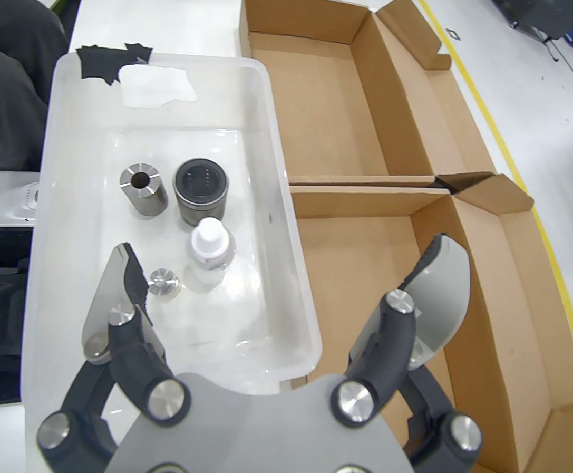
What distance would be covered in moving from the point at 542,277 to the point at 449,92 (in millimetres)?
392

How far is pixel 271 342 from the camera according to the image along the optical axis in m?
0.272

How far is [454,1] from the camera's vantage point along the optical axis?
7.072 ft

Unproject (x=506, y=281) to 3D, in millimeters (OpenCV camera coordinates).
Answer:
(310, 64, 354)

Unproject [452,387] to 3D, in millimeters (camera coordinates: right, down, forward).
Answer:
(205, 187, 313)

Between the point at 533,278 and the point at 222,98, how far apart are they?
54.7 centimetres

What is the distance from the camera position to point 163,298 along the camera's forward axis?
260 millimetres

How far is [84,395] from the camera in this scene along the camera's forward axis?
71 mm

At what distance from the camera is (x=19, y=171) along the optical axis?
468 millimetres

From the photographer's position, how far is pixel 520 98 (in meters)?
1.924

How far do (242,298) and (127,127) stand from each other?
0.825 feet

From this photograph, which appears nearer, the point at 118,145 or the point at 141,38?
the point at 118,145

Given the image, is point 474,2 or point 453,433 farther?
point 474,2

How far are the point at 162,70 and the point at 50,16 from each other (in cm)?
48.9

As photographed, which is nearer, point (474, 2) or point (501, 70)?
point (501, 70)

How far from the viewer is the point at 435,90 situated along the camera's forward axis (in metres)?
0.507

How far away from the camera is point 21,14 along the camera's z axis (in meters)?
0.373
